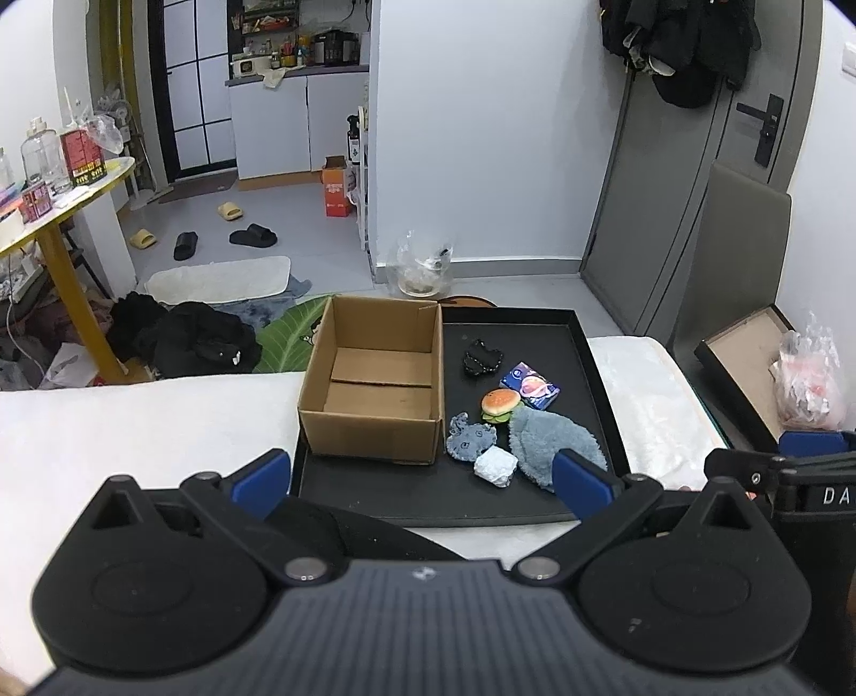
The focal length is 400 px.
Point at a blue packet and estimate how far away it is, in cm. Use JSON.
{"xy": [530, 386], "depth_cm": 54.1}
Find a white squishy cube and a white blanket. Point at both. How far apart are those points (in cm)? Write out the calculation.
White squishy cube: at (495, 466), depth ≈ 44.6 cm
White blanket: at (134, 429), depth ≈ 47.0 cm
Offset in the image plane ≈ 51.2 cm
Depth offset = 47.0 − 44.6 = 2.4 cm
Straight-line distance = √(offset in the image plane² + depth offset²) = √(51.2² + 2.4²) = 51.3 cm
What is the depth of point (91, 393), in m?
0.499
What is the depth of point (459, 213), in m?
1.409
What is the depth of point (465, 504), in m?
0.436
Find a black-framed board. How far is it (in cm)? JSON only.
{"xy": [749, 348], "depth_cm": 59.9}
